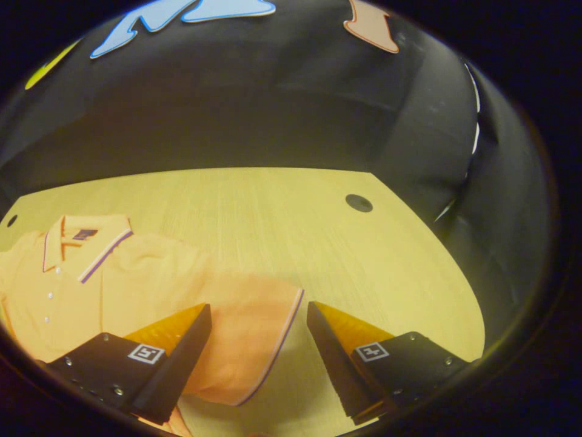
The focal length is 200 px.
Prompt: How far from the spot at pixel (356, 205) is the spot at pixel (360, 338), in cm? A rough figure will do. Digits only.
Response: 27

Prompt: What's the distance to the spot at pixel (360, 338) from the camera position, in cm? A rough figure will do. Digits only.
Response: 9

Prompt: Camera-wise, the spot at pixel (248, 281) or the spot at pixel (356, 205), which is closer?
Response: spot at pixel (248, 281)

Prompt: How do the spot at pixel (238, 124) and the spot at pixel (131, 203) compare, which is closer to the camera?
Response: spot at pixel (131, 203)

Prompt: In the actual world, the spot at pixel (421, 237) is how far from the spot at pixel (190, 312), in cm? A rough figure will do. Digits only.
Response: 35

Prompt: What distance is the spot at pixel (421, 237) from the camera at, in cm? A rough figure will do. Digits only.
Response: 29

